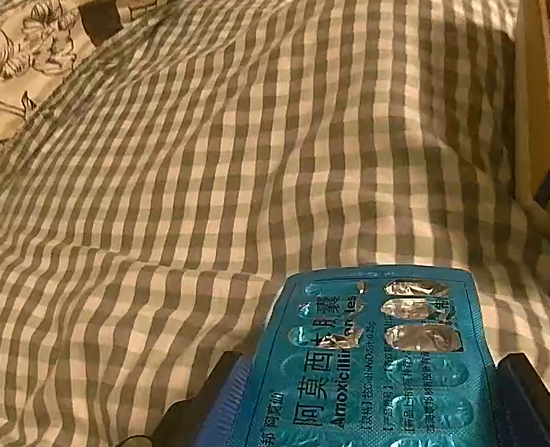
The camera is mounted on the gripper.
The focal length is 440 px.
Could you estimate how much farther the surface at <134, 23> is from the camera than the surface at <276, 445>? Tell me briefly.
by 29.2 cm

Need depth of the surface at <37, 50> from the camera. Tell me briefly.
About 32.1 cm from the camera.

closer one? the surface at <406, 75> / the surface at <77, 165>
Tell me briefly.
I'd say the surface at <406, 75>.

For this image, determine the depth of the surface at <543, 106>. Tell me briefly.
Estimated at 17.8 cm.

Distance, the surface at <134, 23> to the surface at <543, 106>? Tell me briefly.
Roughly 37.0 cm.

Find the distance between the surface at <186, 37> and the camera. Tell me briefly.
43.7 cm.

